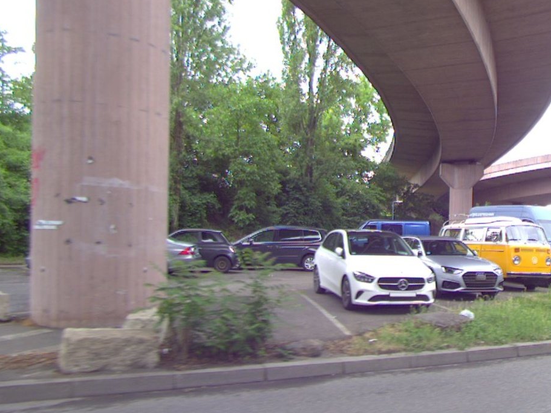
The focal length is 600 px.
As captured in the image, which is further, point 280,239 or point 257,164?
point 257,164

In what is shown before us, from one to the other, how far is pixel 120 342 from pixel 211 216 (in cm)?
2922

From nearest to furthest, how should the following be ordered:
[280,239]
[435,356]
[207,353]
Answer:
[207,353] < [435,356] < [280,239]

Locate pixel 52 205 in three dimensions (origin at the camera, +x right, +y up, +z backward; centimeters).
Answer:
(-318, -1, -966)

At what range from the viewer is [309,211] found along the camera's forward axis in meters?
39.8

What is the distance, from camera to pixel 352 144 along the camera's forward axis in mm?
51384

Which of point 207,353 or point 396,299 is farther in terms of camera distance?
point 396,299

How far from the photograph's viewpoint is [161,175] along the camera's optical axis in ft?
34.7

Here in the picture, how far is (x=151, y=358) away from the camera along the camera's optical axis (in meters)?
7.41

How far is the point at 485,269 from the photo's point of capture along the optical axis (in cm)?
1327

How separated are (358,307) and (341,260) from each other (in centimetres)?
105

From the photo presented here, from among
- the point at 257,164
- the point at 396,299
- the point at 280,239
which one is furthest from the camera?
the point at 257,164

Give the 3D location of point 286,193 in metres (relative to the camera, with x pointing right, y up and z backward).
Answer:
(0.85, 0.79, -39.64)

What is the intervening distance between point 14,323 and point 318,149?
106ft

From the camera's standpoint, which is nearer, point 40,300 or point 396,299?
point 40,300

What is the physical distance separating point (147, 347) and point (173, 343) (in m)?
0.34

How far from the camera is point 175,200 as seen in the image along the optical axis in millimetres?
32720

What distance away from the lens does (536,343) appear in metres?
9.13

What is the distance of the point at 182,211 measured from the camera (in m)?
33.6

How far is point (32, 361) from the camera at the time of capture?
747 centimetres

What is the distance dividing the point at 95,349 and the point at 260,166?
28.7 meters

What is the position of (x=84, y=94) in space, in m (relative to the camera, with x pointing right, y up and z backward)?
(-2.70, 1.56, -9.67)

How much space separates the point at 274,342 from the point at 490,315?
14.6ft
